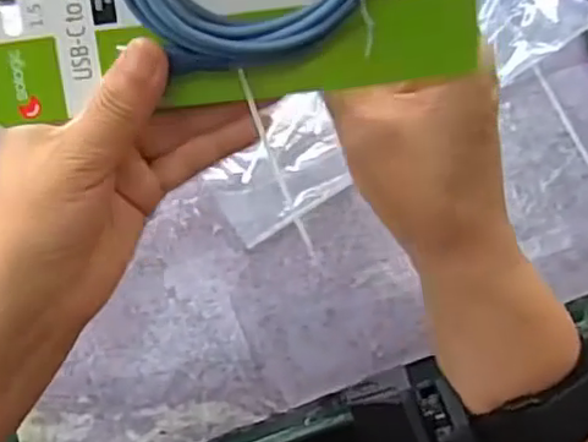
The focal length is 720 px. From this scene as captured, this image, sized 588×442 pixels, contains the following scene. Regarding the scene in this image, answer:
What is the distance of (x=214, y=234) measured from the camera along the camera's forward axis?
385 mm

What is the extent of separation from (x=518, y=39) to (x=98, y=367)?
0.979 feet

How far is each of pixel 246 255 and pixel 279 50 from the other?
0.499ft

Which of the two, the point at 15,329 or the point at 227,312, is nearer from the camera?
the point at 15,329

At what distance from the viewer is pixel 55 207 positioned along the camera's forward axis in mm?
245

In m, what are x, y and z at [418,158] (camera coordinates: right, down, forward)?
(0.044, -0.023, 0.277)

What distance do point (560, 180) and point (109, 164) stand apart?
268mm

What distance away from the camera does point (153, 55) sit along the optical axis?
0.25 m

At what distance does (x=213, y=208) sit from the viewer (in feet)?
1.27

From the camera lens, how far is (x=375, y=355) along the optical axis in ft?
1.26

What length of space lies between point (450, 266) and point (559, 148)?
17.2cm

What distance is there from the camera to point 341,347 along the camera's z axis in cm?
38.2

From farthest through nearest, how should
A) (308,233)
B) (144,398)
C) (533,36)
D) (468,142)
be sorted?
(533,36), (308,233), (144,398), (468,142)

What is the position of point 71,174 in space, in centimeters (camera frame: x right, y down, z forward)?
(-7.9, -1.6, 24.7)

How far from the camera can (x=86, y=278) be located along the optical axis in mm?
271

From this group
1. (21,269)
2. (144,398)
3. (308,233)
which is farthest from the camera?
(308,233)

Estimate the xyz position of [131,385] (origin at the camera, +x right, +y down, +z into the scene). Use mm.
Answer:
(-82, 82, 359)

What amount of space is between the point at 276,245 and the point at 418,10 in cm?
16.4

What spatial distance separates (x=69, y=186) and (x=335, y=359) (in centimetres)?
18.5

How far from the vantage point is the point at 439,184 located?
0.914 feet

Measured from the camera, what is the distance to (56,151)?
0.824ft

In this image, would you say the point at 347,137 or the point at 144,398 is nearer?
the point at 347,137

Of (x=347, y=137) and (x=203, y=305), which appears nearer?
(x=347, y=137)
